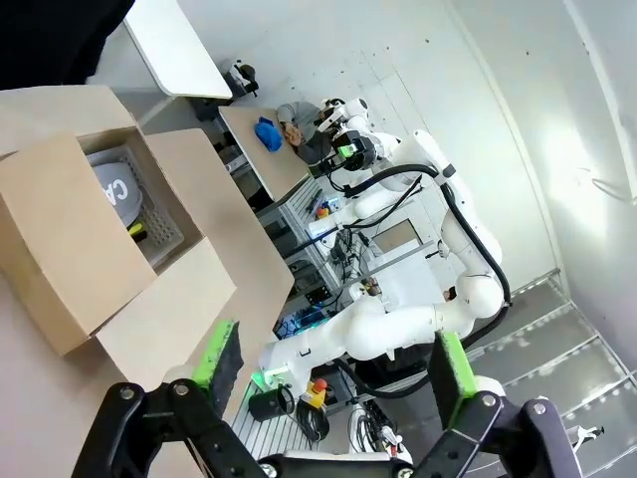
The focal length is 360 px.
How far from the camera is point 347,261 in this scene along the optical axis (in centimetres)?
238.3

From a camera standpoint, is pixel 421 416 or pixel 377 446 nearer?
pixel 377 446

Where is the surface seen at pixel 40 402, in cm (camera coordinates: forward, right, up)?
(32.7, -35.2, -20.0)

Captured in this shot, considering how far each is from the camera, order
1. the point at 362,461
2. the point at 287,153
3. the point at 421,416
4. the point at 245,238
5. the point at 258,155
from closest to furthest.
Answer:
the point at 362,461 → the point at 245,238 → the point at 258,155 → the point at 287,153 → the point at 421,416

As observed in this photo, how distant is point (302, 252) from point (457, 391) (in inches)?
74.48

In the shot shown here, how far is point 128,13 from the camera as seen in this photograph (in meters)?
0.954

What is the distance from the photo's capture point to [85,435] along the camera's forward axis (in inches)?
14.22

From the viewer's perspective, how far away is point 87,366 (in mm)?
422

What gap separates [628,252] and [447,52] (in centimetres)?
233.9

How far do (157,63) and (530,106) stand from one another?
2.728 metres

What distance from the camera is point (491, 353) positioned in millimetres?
3095

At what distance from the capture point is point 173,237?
67.0 cm

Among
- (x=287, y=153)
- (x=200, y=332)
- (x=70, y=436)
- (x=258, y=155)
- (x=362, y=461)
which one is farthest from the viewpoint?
(x=287, y=153)

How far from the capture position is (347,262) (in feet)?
7.781

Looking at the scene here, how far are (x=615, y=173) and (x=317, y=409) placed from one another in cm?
215.0

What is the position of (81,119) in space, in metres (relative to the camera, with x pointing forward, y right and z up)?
(0.469, -0.382, 0.200)

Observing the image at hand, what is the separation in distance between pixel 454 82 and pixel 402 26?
2.354ft

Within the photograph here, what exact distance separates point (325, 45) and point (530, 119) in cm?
196.2

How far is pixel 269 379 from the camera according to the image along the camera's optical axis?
1001 millimetres

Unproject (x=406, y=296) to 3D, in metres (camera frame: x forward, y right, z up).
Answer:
(2.112, 0.527, -0.309)

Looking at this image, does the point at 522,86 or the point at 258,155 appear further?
the point at 522,86

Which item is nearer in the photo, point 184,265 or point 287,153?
point 184,265

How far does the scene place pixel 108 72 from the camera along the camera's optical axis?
180.6 cm
